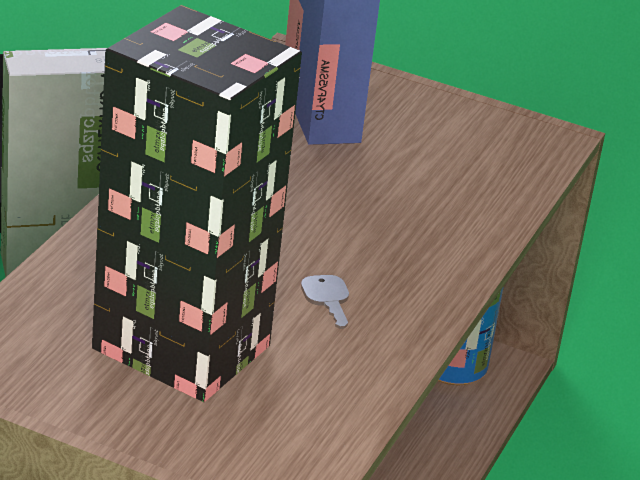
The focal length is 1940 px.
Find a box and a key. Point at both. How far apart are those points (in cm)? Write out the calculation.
Box: pixel (192, 198), depth: about 101.4 cm
Key: pixel (327, 295), depth: about 117.0 cm
Difference across the image: about 9.0 cm
Depth difference = 117.0 - 101.4 = 15.6 cm
Straight-line distance = sqrt(difference across the image^2 + depth difference^2) = sqrt(9.0^2 + 15.6^2) = 18.0 cm
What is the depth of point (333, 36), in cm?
127.6
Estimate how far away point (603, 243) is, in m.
1.64
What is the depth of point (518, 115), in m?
1.38
